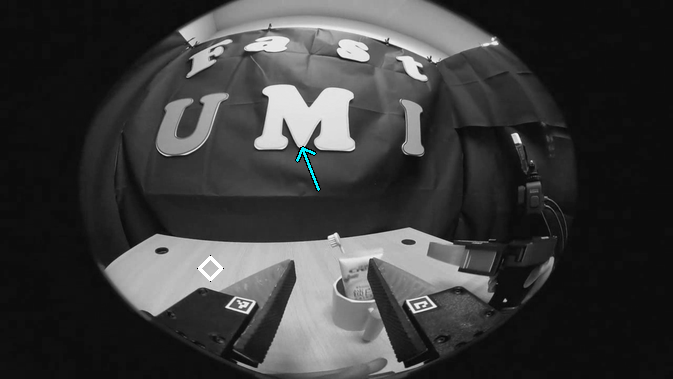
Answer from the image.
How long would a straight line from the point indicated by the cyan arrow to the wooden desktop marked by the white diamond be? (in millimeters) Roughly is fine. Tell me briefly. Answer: ~495 mm
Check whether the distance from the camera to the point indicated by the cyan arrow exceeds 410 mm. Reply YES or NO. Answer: YES
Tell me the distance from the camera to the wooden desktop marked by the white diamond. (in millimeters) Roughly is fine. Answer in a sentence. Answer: The depth is 288 mm.
